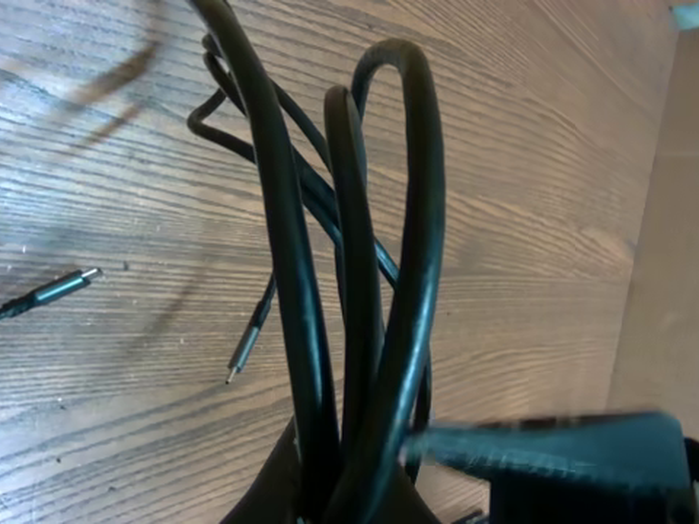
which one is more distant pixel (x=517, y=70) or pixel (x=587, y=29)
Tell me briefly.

Looks like pixel (x=587, y=29).

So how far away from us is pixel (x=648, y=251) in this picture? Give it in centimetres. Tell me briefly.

Approximately 82.7 cm.

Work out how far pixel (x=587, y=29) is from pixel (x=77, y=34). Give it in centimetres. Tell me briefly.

My estimate is 57.6 cm.

